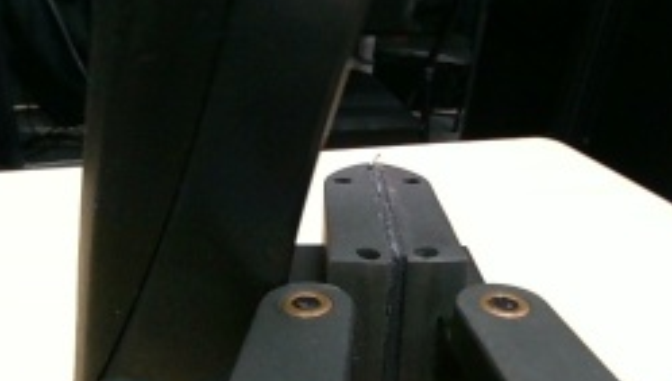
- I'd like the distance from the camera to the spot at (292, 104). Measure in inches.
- About 3.0 inches.
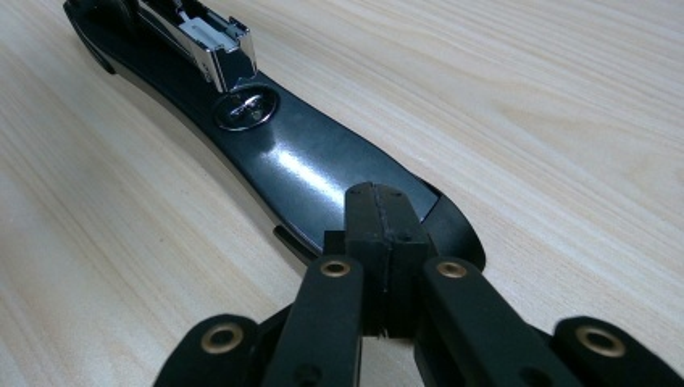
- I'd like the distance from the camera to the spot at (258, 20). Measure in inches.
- About 8.0 inches.
